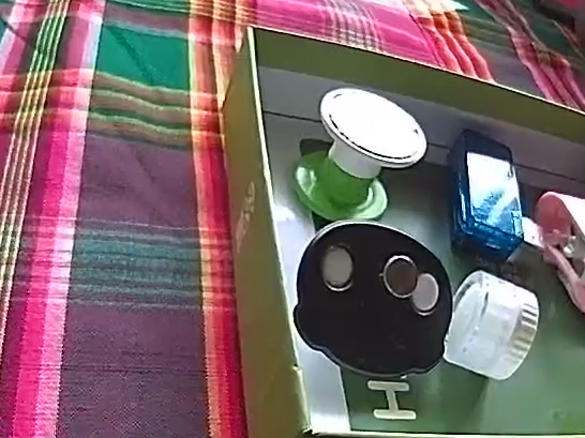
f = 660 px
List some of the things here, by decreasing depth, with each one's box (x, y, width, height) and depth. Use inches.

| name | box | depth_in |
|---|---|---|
| black round object | [292, 222, 161, 156] | 6.8 |
| white plastic cap | [445, 271, 94, 109] | 6.8 |

